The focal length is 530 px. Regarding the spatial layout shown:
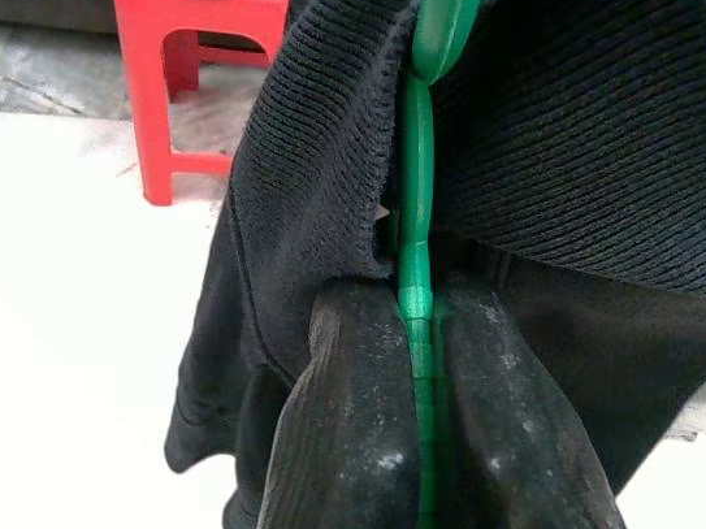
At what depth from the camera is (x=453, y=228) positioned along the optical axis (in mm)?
84

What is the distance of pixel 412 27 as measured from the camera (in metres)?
0.07

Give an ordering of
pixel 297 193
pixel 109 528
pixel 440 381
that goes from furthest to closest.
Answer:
pixel 109 528 > pixel 297 193 > pixel 440 381

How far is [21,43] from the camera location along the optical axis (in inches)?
41.10

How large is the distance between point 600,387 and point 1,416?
86.4cm

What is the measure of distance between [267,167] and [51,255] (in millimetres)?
921

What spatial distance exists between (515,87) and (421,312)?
35mm

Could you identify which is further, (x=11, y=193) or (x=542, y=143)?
(x=11, y=193)

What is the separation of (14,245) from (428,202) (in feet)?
3.22

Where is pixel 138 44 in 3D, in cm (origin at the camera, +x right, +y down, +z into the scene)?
(-31.1, -31.9, 77.0)

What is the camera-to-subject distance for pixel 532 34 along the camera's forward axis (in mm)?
70

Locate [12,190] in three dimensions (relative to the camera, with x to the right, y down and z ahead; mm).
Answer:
(-584, -127, 917)

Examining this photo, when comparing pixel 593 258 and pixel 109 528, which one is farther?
pixel 109 528

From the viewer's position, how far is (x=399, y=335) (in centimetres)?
6.8

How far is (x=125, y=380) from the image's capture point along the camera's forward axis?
2.626 ft

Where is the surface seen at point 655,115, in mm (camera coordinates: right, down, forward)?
(41, -20, 69)

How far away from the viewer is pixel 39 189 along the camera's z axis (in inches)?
36.33

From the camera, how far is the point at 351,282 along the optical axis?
0.263 feet

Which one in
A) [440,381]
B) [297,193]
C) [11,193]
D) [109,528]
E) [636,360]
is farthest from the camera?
[11,193]

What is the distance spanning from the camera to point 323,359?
0.07m

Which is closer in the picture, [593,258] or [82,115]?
[593,258]

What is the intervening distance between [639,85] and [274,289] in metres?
0.07

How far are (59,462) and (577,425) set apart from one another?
2.748 feet
